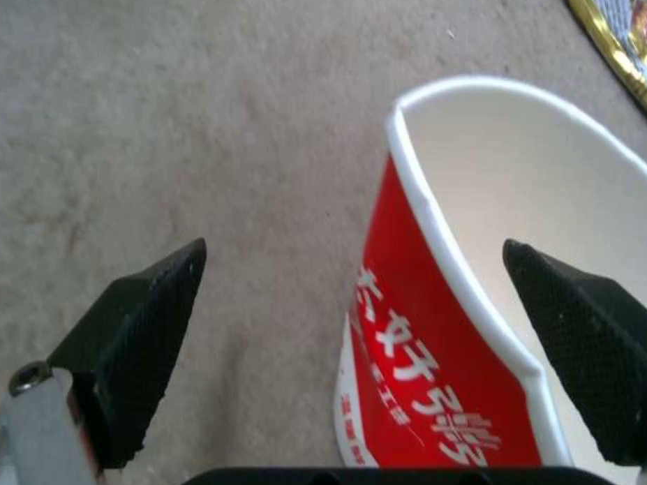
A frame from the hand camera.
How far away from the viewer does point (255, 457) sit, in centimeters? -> Around 14.4 cm
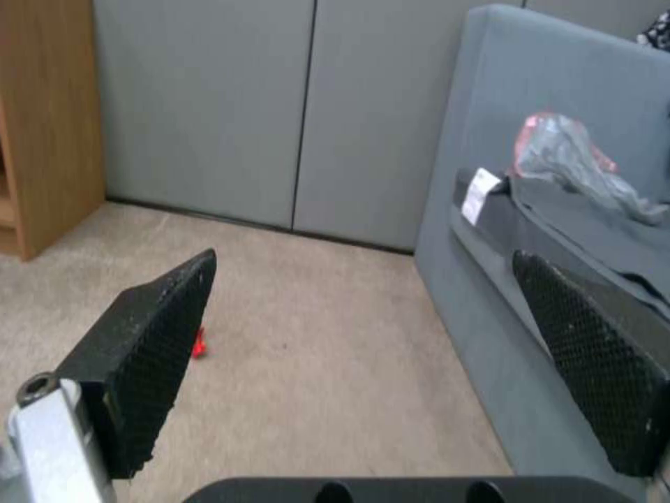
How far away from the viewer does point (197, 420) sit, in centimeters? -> Around 53.8 cm
